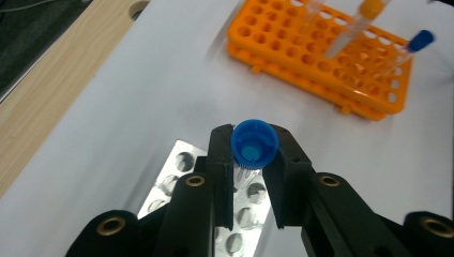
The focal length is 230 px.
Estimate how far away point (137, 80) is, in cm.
31.6
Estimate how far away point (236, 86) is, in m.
0.328
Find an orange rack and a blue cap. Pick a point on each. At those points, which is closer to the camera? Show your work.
Orange rack: pixel (281, 50), depth ≈ 29.6 cm
Blue cap: pixel (254, 140), depth ≈ 9.6 cm
Comparison: 9.6 < 29.6
Answer: blue cap
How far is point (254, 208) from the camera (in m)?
0.202
